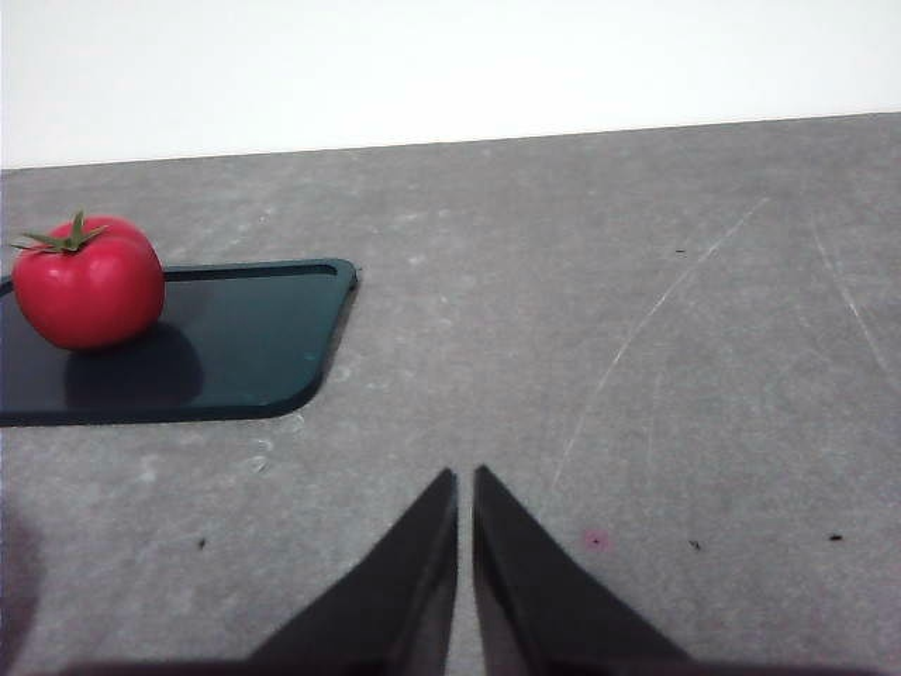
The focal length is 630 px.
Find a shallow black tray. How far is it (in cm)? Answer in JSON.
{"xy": [255, 354], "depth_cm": 36.5}
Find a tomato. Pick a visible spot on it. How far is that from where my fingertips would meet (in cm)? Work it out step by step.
Where the fingertips would meet: at (466, 488), depth ≈ 12.3 cm
Tomato: at (89, 279), depth ≈ 34.4 cm
Forward = object depth − fingertip depth = 34.4 − 12.3 = 22.1 cm
Right of the fingertips ≈ -20.2 cm
Down from the fingertips ≈ -6.0 cm
Distance = √(forward² + right² + down²) = √(22.1² + (-20.2)² + (-6.0)²) = 30.5 cm
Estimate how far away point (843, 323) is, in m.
0.356
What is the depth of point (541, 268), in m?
0.437
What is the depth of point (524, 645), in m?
0.074
